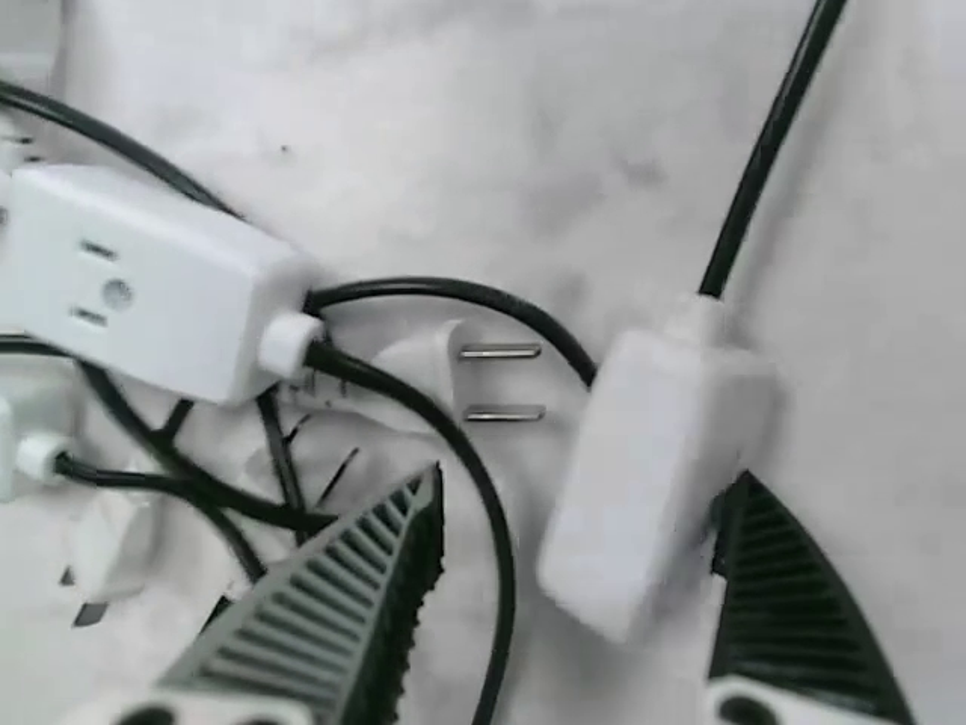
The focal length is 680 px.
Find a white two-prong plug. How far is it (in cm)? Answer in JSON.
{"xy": [446, 376], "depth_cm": 12.8}
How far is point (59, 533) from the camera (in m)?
0.160
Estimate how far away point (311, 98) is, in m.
0.120
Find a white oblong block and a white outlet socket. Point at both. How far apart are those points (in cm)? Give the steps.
White oblong block: pixel (649, 468), depth: about 10.4 cm
White outlet socket: pixel (136, 301), depth: about 11.2 cm
Gap across the image: about 8.5 cm
Depth gap = 11.2 - 10.4 = 0.8 cm
Distance = sqrt(gap across the image^2 + depth gap^2) = sqrt(8.5^2 + 0.8^2) = 8.5 cm
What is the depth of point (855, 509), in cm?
12.5
